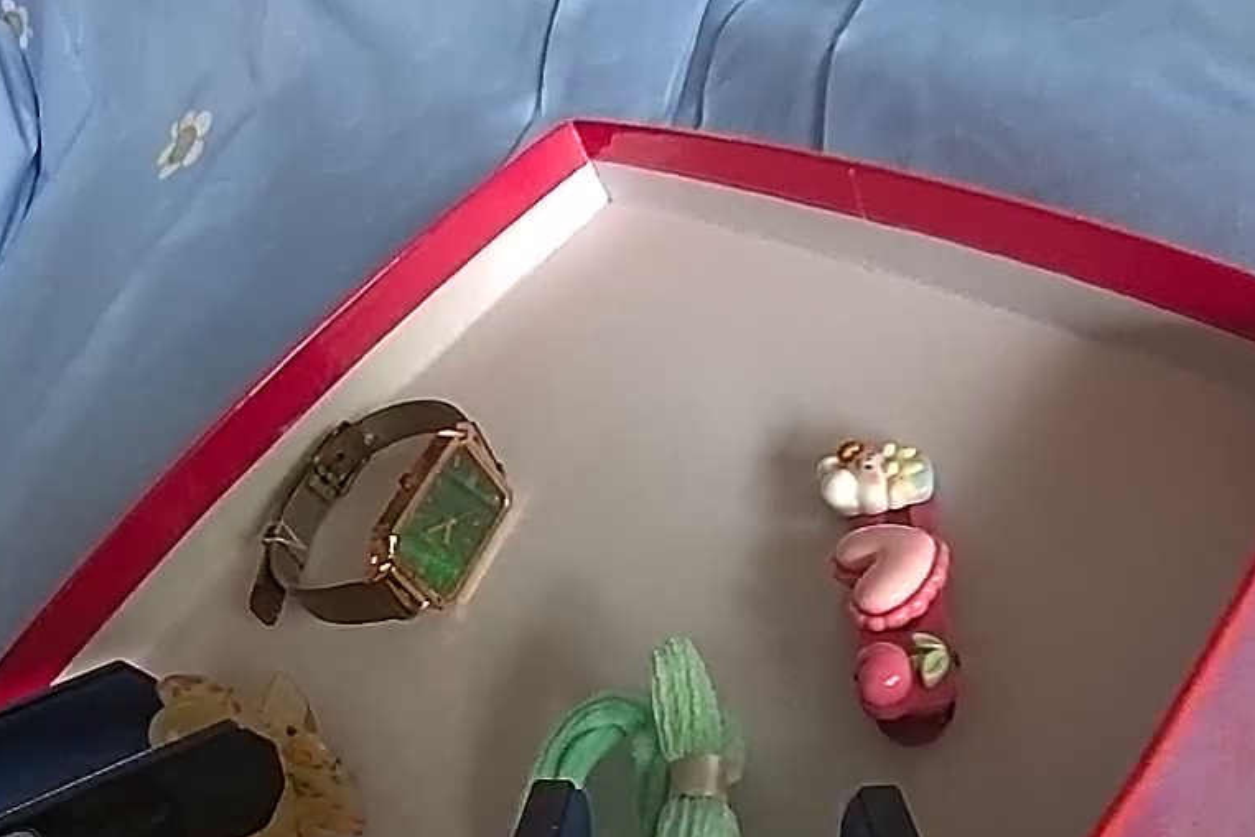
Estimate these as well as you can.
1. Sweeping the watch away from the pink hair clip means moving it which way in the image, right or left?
left
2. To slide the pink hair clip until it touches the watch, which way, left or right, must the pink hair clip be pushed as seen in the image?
left
